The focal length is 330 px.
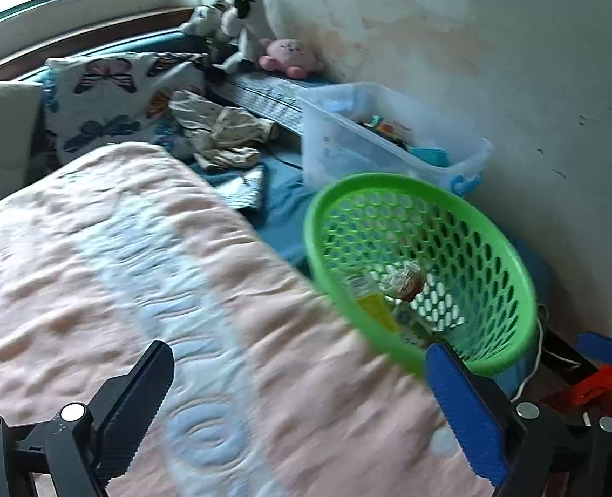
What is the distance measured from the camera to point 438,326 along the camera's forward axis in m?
0.458

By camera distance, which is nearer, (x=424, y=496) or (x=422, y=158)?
(x=424, y=496)

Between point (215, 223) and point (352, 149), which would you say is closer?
point (215, 223)

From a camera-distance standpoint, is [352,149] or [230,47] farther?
[230,47]

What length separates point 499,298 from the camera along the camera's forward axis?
1.159ft

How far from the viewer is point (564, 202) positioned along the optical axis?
0.700 m

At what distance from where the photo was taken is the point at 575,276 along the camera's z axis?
0.747 metres

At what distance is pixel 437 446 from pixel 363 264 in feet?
0.979

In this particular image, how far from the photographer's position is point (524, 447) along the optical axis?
0.052 meters

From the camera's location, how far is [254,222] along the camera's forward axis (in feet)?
2.546

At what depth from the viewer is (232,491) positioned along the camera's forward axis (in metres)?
0.162

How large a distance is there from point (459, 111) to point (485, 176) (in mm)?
199

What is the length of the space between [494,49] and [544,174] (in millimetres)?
357

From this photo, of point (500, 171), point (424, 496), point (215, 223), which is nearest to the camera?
point (424, 496)

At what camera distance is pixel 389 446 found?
19.1cm

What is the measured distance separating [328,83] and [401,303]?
0.865 metres

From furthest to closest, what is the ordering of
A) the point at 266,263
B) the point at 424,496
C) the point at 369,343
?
the point at 266,263
the point at 369,343
the point at 424,496

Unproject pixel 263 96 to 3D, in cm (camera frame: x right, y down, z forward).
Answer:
(-13.8, -50.6, 101.8)

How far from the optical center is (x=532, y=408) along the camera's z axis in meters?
0.064

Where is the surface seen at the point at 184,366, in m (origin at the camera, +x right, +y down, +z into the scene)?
(-0.088, 0.086, 0.221)

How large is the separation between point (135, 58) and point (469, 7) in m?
1.031

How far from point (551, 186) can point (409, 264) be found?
1.965 ft

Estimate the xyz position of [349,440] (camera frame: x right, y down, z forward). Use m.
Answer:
(0.030, 0.127, 0.194)
